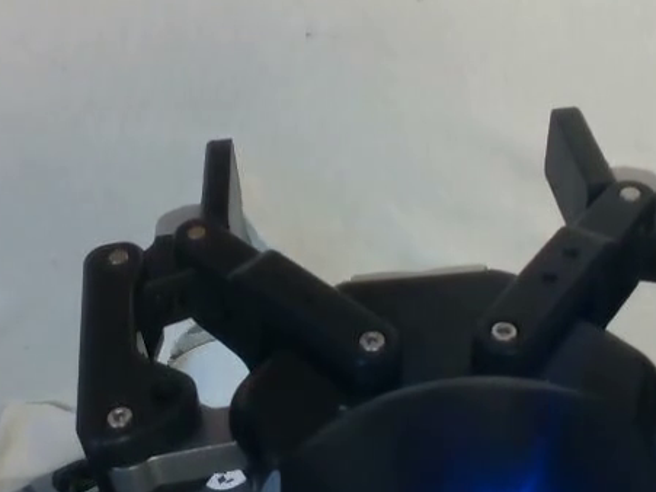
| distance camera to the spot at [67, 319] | 27.0 inches |
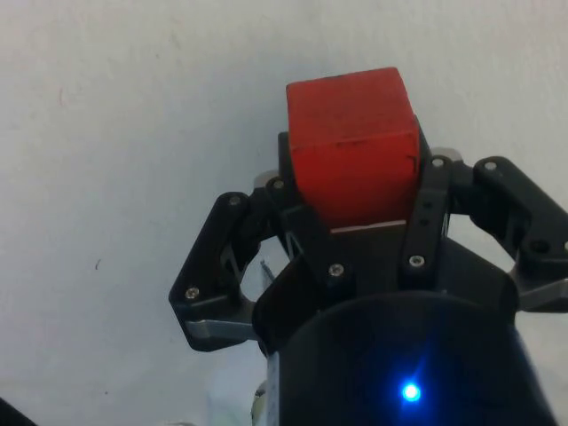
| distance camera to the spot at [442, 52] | 15.1 inches |
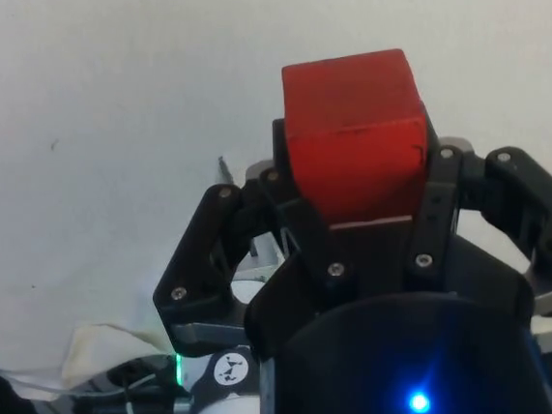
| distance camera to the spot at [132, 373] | 31.8 inches |
